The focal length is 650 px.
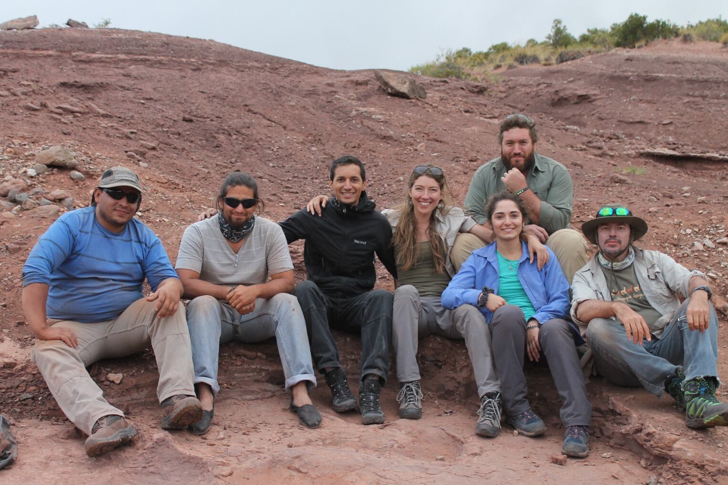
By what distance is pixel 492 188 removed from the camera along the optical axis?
5.39 metres

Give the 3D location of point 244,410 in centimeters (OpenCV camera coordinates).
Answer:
(-77, 108, 416)

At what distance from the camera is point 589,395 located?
14.3 ft

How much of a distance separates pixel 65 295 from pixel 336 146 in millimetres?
7067

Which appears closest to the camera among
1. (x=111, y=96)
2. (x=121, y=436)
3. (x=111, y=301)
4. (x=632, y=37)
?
(x=121, y=436)

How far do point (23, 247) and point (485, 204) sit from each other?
3957 millimetres

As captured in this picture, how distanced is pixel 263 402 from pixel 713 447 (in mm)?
2707

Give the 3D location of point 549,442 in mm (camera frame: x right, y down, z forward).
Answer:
(1143, 1232, 3977)

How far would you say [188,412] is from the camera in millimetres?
3592

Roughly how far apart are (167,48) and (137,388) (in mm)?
11021

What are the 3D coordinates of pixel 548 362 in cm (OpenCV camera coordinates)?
(117, 76, 409)

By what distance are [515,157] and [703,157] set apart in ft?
26.9

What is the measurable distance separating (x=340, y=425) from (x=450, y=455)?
69 centimetres

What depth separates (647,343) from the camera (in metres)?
4.16

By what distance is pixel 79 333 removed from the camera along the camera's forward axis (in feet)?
13.0

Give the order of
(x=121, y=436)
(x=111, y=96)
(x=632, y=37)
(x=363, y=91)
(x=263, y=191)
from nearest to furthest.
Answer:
(x=121, y=436) < (x=263, y=191) < (x=111, y=96) < (x=363, y=91) < (x=632, y=37)

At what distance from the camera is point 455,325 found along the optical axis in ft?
14.8

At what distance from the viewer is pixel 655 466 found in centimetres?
365

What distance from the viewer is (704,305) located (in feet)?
12.4

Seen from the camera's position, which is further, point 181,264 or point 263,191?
point 263,191

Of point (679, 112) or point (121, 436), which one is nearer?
point (121, 436)

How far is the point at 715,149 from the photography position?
41.2 ft

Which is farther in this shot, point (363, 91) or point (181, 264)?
point (363, 91)
